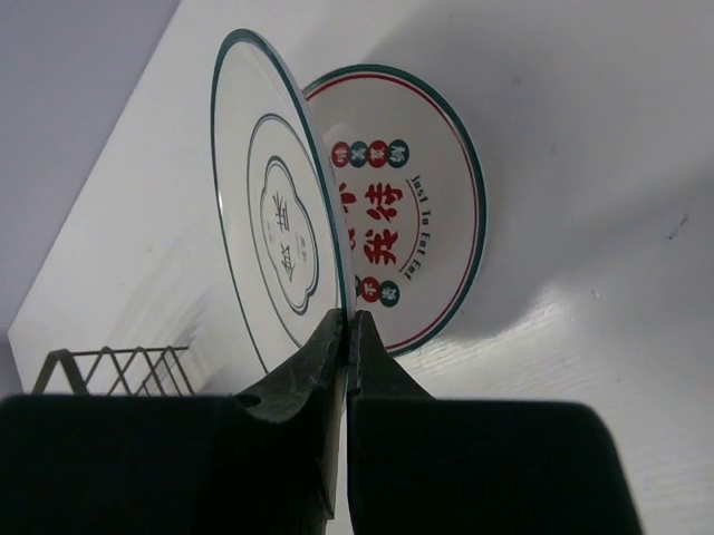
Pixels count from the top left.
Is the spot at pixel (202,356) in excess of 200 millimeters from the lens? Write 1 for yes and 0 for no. 1
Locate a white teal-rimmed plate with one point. (273,223)
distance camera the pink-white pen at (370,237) Not in view
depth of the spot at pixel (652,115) Roughly 183 millimeters
